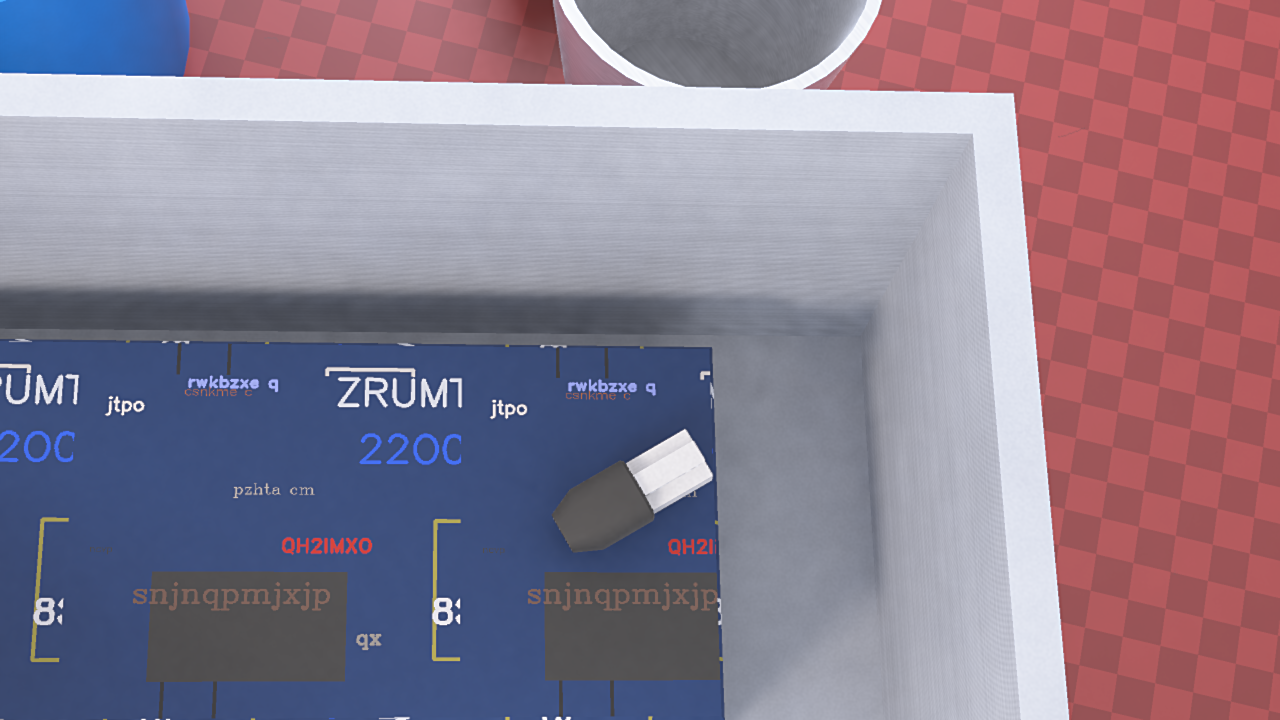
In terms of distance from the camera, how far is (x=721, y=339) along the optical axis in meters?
0.53

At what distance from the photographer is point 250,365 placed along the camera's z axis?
47.5 cm

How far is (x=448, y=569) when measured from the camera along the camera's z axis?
1.524 ft

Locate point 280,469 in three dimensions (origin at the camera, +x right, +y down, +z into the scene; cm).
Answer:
(-7.8, 2.4, 46.8)

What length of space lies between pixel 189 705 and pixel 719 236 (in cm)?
15.0

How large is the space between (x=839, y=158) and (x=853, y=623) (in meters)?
0.13

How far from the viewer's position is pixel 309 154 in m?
0.43

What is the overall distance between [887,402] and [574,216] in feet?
0.30

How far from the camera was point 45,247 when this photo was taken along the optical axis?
0.47 meters

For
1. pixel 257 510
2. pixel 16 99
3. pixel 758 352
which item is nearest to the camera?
pixel 16 99

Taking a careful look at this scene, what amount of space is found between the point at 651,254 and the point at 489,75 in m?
0.10

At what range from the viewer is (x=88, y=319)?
0.51 metres

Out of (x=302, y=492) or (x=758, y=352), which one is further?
(x=758, y=352)

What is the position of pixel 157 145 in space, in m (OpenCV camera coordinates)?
(-0.094, -0.042, 0.421)

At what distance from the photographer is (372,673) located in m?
0.46

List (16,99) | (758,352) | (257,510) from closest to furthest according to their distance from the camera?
(16,99)
(257,510)
(758,352)

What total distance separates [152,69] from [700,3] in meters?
0.14

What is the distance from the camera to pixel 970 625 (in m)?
0.42

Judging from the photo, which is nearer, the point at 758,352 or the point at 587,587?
the point at 587,587

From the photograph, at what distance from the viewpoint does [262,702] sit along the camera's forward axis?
1.482 ft

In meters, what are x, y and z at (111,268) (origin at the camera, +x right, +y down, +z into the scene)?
(-0.117, -0.020, 0.480)

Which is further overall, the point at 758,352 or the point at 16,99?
the point at 758,352

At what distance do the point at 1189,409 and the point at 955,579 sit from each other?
131 mm
